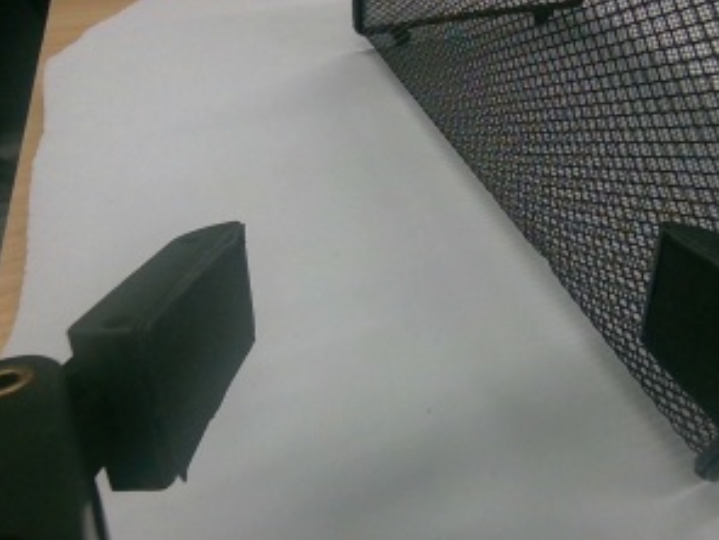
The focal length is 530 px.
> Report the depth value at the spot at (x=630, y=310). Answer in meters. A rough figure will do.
0.18 meters
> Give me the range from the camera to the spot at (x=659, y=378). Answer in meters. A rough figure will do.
0.16 meters
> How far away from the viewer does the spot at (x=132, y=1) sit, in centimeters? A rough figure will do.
42 centimeters
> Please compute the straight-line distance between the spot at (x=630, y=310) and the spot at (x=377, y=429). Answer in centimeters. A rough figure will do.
10 centimeters
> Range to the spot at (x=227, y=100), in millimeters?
299 millimeters
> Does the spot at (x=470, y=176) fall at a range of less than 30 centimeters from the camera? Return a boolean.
true
